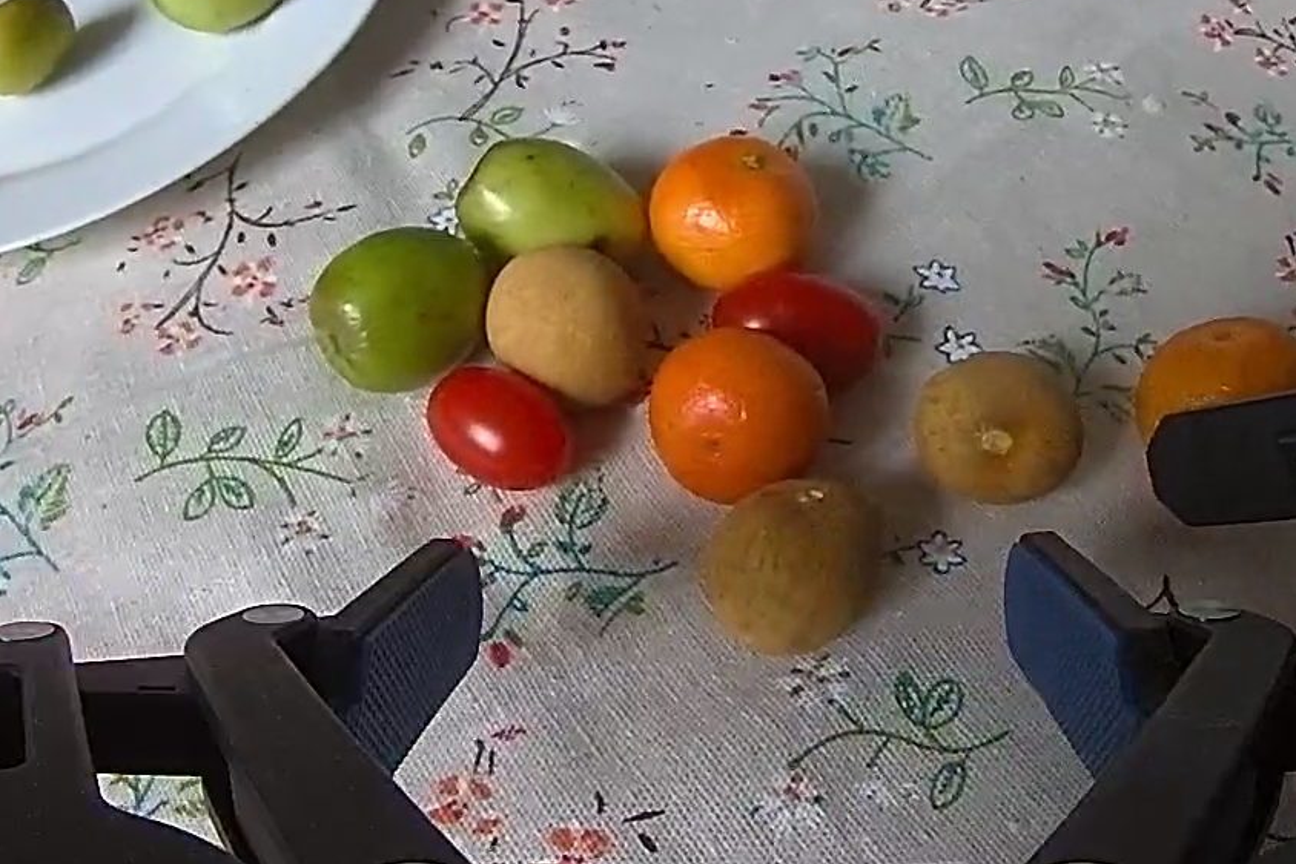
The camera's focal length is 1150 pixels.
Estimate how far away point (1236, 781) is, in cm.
7.3
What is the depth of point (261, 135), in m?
0.256
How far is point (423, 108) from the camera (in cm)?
26.6
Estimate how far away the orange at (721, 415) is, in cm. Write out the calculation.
Real span ≈ 3.0 cm
Edges: (653, 444), (819, 375)
Apparent span = √((819 − 653)² + (444 − 375)²) = 180 px
Depth = focal length × real span / apparent span = 1150 × 3.0 / 180 = 19.2 cm
